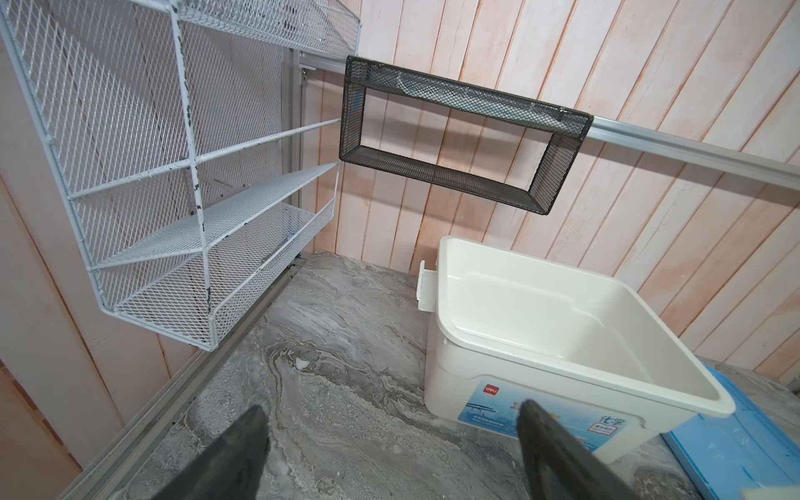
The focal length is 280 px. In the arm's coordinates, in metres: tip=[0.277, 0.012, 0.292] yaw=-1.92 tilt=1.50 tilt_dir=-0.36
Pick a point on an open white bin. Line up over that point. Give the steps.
Open white bin: at (519, 380)
Where the gripper would land: below the picture
Gap right in the picture: about 0.181 m
Gap up in the picture: about 0.152 m
Picture right, in the arm's axes = (cos(yaw), sin(yaw)) = (cos(-1.92), sin(-1.92)) = (-0.342, -0.940)
Picture up, in the arm's axes = (-sin(yaw), cos(yaw)) = (0.940, -0.342)
Move = gap right * picture right + gap up * picture up = 0.181 * (-0.342, -0.940) + 0.152 * (0.940, -0.342) = (0.081, -0.222) m
Target = tip + move = (0.277, 0.012) + (0.081, -0.222) = (0.358, -0.210) m
Length of the move = sqrt(0.081^2 + (-0.222)^2) = 0.236 m
Lined up already (within 0.02 m)? 0.236 >= 0.02, so no
